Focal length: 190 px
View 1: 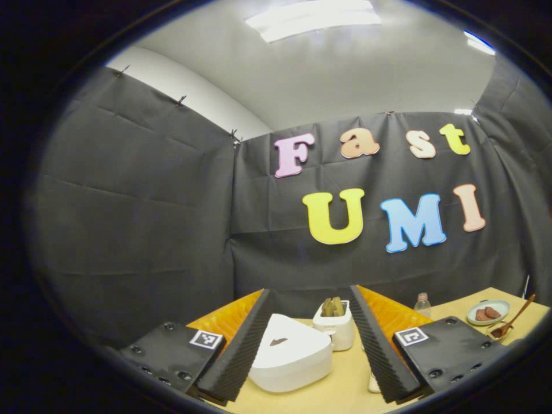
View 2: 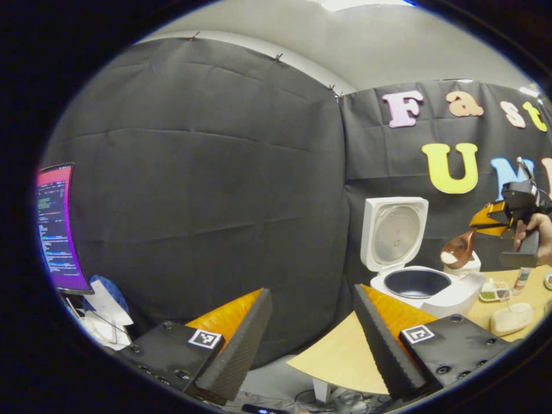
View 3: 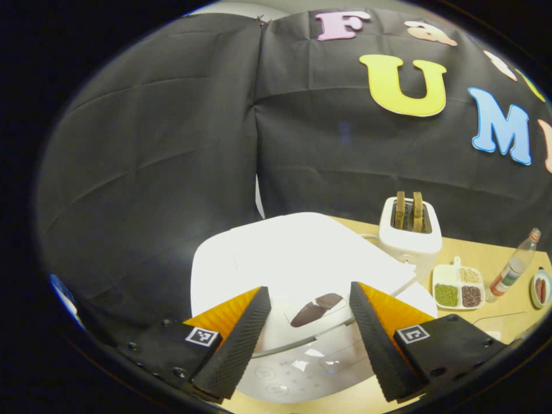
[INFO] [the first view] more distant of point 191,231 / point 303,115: Point 303,115.
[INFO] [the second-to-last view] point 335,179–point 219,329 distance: 111.6 cm.
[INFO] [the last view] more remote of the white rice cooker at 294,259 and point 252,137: Point 252,137.
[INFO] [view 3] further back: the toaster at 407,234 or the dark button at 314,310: The toaster.
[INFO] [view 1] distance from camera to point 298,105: 253.6 cm.
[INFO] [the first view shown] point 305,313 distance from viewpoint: 87.6 cm.
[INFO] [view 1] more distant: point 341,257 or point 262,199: Point 262,199.
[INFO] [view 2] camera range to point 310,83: 100.4 cm.
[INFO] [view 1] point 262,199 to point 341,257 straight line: 63.1 cm.
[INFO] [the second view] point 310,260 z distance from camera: 96.1 cm.
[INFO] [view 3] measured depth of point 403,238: 25.0 cm.
